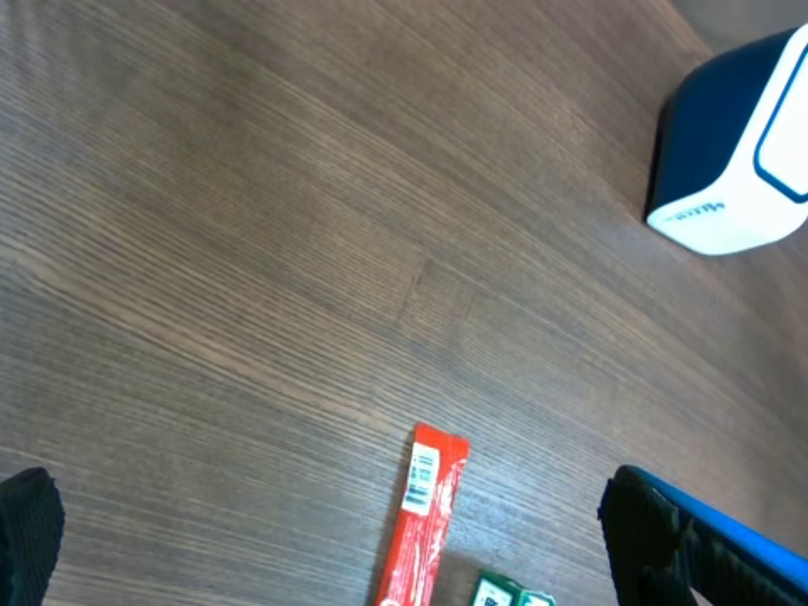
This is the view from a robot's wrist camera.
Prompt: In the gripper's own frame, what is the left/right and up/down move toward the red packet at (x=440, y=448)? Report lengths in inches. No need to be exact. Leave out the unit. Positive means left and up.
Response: [-2, -5]

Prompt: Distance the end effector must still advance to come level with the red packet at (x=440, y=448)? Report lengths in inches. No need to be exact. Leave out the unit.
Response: 6

